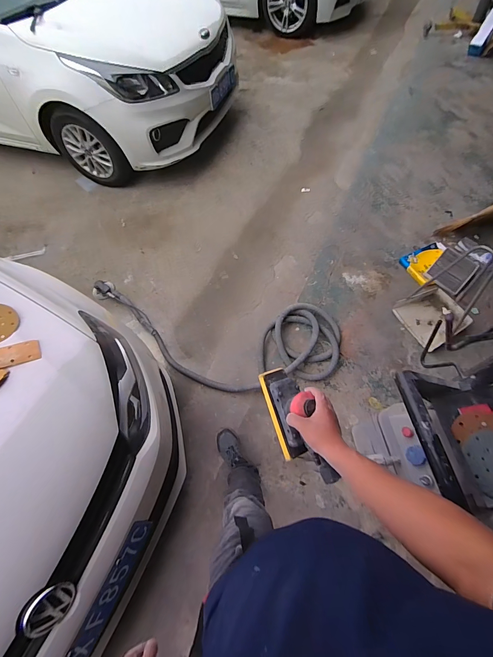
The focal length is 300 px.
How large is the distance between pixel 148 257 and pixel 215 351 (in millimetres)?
1072

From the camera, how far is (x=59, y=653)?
0.807 metres

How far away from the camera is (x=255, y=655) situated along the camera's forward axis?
0.265 meters

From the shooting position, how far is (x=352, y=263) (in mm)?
1959

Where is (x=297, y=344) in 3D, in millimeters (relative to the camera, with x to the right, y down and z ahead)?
(292, 93, 1693)

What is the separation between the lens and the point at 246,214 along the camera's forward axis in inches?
98.07

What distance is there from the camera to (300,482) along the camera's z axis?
4.411 ft

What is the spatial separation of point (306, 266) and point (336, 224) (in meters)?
0.456

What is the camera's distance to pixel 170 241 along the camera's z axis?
2.440m

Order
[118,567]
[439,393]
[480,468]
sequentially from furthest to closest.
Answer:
[118,567], [439,393], [480,468]

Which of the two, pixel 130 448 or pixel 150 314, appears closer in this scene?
pixel 130 448

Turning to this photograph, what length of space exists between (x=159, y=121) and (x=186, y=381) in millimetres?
1996

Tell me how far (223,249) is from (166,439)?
1559mm

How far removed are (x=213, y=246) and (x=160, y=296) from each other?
580mm

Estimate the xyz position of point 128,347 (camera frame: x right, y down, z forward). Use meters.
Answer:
(-0.476, 0.078, 1.197)

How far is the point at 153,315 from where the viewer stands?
2.039m

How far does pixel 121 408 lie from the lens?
105.1 centimetres

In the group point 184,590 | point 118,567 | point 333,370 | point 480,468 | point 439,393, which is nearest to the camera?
point 480,468

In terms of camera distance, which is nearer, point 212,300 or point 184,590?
point 184,590

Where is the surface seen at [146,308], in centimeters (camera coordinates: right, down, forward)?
(-69.4, -13.8, 206.7)

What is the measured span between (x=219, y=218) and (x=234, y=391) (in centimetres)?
158.6

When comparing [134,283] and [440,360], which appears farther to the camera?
[134,283]

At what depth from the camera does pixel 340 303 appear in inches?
70.78
